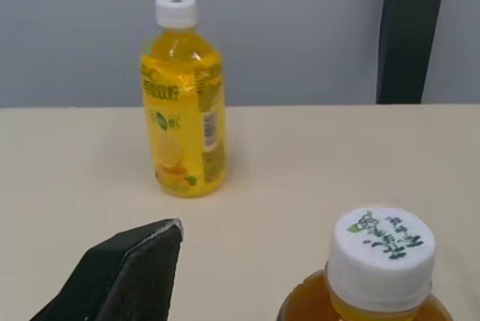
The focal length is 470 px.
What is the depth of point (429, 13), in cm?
67.3
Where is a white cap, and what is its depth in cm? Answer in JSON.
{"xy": [384, 247], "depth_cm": 12.6}
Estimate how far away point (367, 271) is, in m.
0.123
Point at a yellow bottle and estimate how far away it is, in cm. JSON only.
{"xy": [182, 87], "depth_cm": 34.0}
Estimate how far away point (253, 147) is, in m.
0.475
